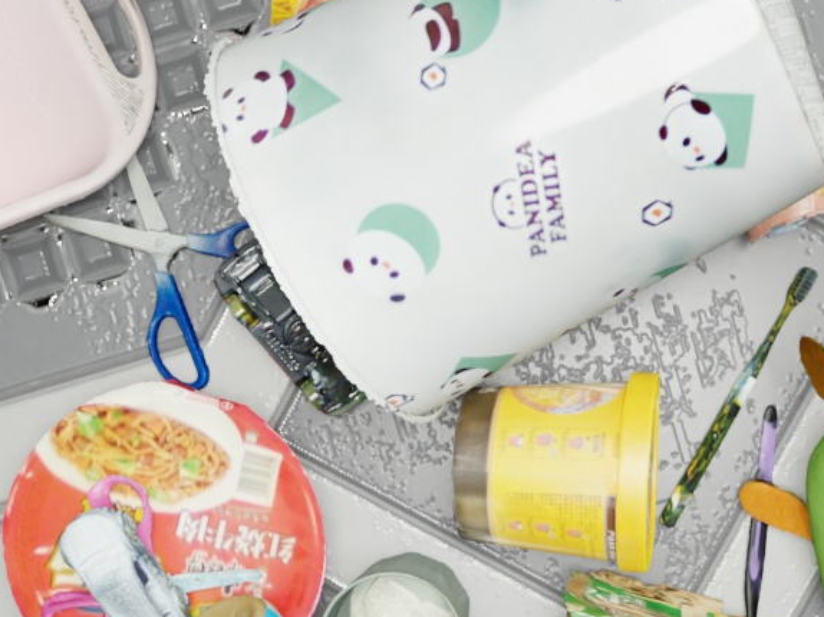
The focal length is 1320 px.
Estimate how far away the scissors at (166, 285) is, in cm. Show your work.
Edges: (70, 216), (198, 389)
Real span parallel to the image plane ≈ 13.5 cm
Span in the image = sqrt((198 - 70)^2 + (389 - 216)^2) = 215 px
Distance from the camera = focal length * real span / span in the image = 1320 * 13.5 / 215 = 82.9 cm
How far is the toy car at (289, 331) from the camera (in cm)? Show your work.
Edges: (230, 256), (339, 414)
Real span parallel to the image plane ≈ 11.8 cm
Span in the image = sqrt((339 - 230)^2 + (414 - 256)^2) = 192 px
Distance from the camera = focal length * real span / span in the image = 1320 * 11.8 / 192 = 81.1 cm
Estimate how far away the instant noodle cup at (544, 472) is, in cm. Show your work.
Edges: (453, 472), (657, 472)
Real span parallel to the image plane ≈ 12.2 cm
Span in the image = 657 - 453 = 204 px
Distance from the camera = focal length * real span / span in the image = 1320 * 12.2 / 204 = 78.9 cm
